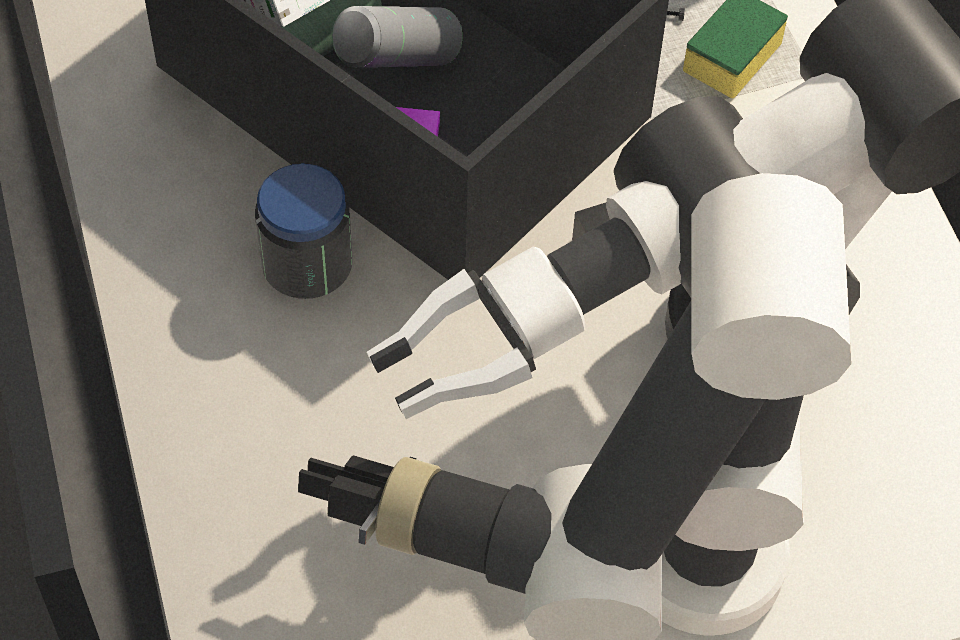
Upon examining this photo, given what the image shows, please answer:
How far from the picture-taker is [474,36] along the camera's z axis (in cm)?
180.0

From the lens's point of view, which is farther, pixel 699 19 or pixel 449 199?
pixel 699 19

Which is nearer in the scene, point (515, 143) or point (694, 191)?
point (694, 191)

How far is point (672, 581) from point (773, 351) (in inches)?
14.28

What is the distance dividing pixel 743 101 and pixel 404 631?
0.61 metres

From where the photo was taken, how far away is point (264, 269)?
1.63 metres

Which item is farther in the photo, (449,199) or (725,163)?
(449,199)

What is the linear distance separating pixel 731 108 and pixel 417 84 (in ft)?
1.32

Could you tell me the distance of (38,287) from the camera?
4.078ft

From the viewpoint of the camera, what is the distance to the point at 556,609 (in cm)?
132.3

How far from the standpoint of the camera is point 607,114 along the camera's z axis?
5.466 feet

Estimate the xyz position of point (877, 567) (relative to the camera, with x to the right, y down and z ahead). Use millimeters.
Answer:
(314, 196, 1511)

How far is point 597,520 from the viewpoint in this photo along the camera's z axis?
1.30m

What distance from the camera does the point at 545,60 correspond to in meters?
1.78

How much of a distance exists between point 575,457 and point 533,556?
0.22 metres

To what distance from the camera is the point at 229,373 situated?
1.60 meters

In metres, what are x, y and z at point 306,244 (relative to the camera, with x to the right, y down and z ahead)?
(-0.142, -0.062, 1.570)
